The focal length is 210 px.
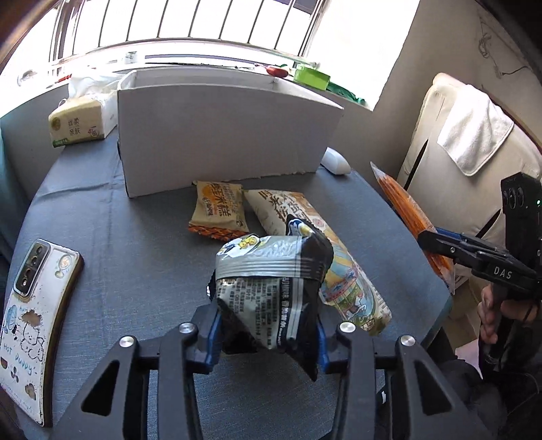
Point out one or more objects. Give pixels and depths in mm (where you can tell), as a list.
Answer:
- long cream illustrated bag [338, 271]: 144 mm
- white towel [474, 135]
- phone [34, 305]
- tissue pack [78, 118]
- open white box [220, 135]: 196 mm
- grey table [135, 254]: 152 mm

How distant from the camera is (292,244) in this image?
9.1cm

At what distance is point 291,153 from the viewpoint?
26.8cm

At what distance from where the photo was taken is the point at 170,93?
13.4 cm

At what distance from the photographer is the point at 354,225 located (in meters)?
0.264

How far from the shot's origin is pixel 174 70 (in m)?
0.242

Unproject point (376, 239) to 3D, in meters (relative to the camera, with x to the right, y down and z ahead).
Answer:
(0.149, 0.007, 0.258)

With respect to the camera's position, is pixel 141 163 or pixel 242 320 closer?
pixel 242 320

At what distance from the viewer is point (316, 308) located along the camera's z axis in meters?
0.087

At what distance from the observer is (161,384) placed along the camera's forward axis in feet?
0.150

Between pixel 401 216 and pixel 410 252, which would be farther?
pixel 410 252

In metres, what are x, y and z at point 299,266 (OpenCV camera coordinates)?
(0.013, 0.013, 0.085)

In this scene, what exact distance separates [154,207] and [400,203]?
0.250 meters

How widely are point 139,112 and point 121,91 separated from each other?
29 millimetres

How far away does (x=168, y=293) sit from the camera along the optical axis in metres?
0.141

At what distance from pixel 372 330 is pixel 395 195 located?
135mm

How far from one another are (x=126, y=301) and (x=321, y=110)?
0.294 metres
